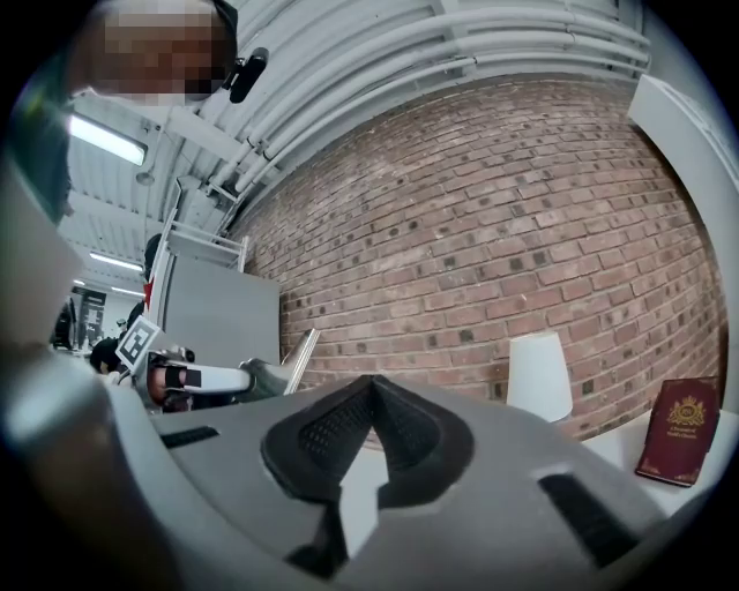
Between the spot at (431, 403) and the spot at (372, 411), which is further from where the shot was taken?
The spot at (372, 411), I'd say.
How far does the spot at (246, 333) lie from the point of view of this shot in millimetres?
637 mm or so.
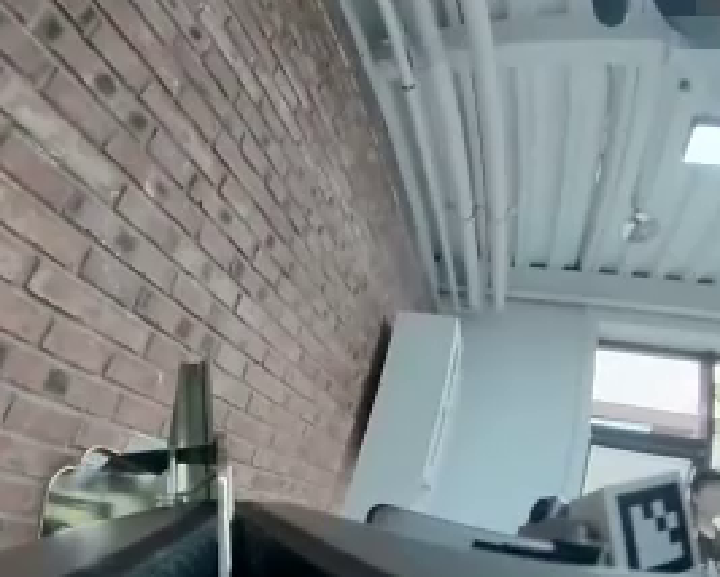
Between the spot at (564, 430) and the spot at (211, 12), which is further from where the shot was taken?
The spot at (564, 430), I'd say.
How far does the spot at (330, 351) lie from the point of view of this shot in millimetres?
1322 mm or so.
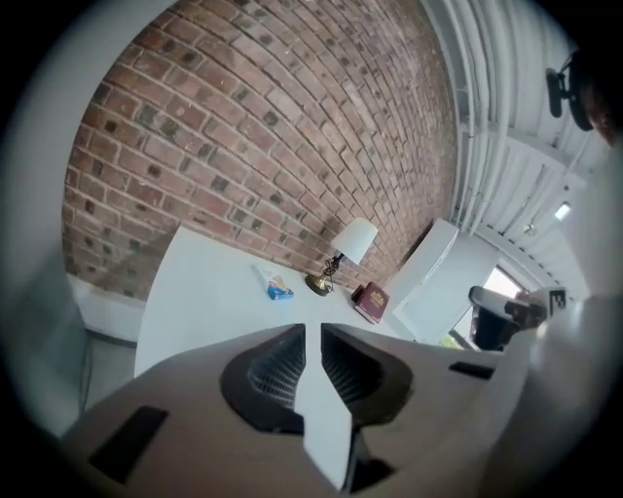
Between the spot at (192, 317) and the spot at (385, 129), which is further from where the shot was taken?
The spot at (385, 129), I'd say.
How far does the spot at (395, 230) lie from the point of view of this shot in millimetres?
1024 mm or so.
